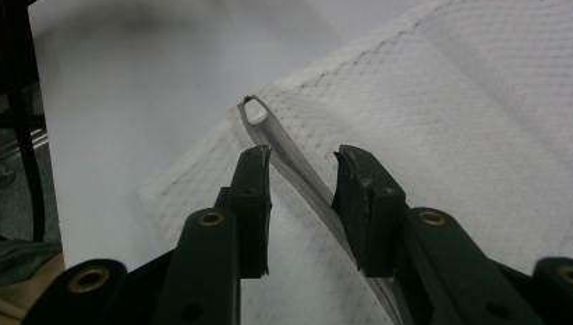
Which has more distance from the camera: the surface at <293, 73> or the surface at <570, 172>?
surface at <293, 73>

Is the surface at <354, 211> further back in the scene than the surface at <38, 261>? Reply YES or NO.
NO

Ranking the surface at <421, 176> and the surface at <116, 116> by distance from the camera, which comes out farther?
surface at <116, 116>

What distance separates the surface at <45, 276> from the camera in m? Number only.
0.255

